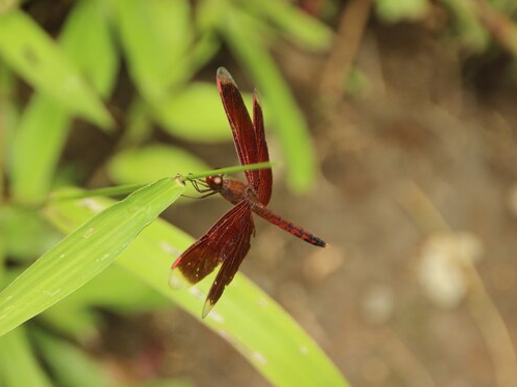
The distance of pixel 68,270 from the red dragonfly at pixel 238,194 is about 3.9 centimetres.
Seen from the camera, the red dragonfly at pixel 238,194 lies at a depth of 22.1 centimetres.
Judging by eye, pixel 246,215 is 22.2 centimetres from the camera.
Judging by eye, pixel 68,270 is 21.9 centimetres from the camera.
The photo places pixel 58,64 at a depth of 31.0 centimetres.
Pixel 2,7 sits 30.4 centimetres from the camera.
The Euclidean distance from pixel 2,7 to pixel 58,64 measures 2.3 centimetres.
